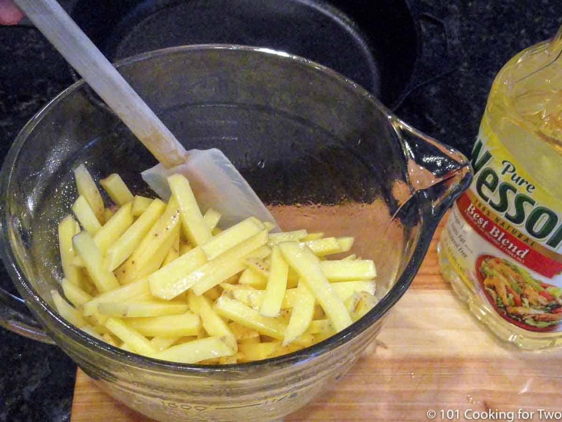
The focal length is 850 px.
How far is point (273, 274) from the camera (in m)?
0.433
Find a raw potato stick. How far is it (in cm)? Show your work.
Pixel: (316, 282)
Edge pixels: (288, 242), (346, 326)
Size in pixels = sqrt((346 - 288)^2 + (326 - 242)^2) = 102 px
Actual size ≈ 5.1 cm
Depth = focal length * actual size / size in pixels = 850 * 5.1 / 102 = 42.5 cm
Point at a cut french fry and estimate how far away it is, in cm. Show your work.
Pixel: (216, 267)
Edge pixels: (163, 298), (267, 237)
Size in pixels = sqrt((267 - 163)^2 + (298 - 237)^2) = 121 px
Actual size ≈ 6.2 cm
Depth = focal length * actual size / size in pixels = 850 * 6.2 / 121 = 43.6 cm
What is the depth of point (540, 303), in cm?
47.3
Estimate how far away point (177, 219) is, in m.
0.449
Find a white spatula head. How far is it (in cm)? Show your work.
Pixel: (213, 186)
Edge pixels: (154, 166), (276, 223)
Size in pixels = sqrt((276 - 154)^2 + (223 - 166)^2) = 135 px
Actual size ≈ 7.7 cm
Depth = focal length * actual size / size in pixels = 850 * 7.7 / 135 = 48.5 cm
